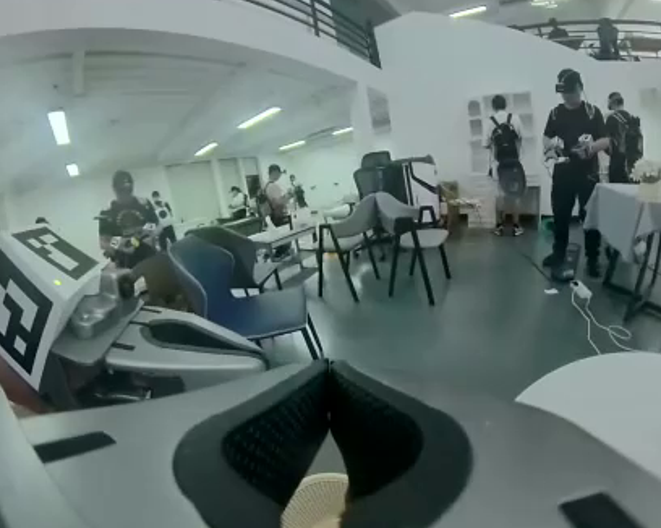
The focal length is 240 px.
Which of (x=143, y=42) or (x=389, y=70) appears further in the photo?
(x=389, y=70)

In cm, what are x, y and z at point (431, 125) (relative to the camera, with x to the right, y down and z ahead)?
(169.0, -226.3, 351.0)

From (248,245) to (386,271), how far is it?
151.8cm

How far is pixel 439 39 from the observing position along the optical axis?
2859 millimetres

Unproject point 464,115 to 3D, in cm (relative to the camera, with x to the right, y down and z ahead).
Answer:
(210.0, -226.7, 313.8)

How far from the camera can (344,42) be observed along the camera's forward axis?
3.135 m

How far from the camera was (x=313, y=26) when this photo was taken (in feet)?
8.393

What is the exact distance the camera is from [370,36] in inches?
139.26

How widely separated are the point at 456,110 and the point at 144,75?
441.0 cm

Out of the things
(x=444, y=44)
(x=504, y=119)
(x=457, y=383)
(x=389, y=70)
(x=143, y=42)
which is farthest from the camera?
(x=389, y=70)

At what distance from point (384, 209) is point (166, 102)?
12.238ft

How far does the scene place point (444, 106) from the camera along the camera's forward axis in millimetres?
3261

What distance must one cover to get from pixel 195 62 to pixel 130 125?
6.951 feet

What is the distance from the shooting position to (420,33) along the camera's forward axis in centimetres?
297.6

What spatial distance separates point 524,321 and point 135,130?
19.376 ft

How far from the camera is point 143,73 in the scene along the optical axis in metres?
1.976

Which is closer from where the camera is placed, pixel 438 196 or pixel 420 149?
pixel 438 196

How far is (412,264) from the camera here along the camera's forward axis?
88.82 inches

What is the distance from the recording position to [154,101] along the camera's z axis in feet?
8.824

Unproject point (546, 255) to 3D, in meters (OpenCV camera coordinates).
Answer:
(2.246, -0.045, 2.075)

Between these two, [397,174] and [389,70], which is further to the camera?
[389,70]

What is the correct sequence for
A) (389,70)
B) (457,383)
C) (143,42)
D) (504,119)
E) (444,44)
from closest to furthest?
(457,383), (143,42), (504,119), (444,44), (389,70)

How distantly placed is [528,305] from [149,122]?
5.635m
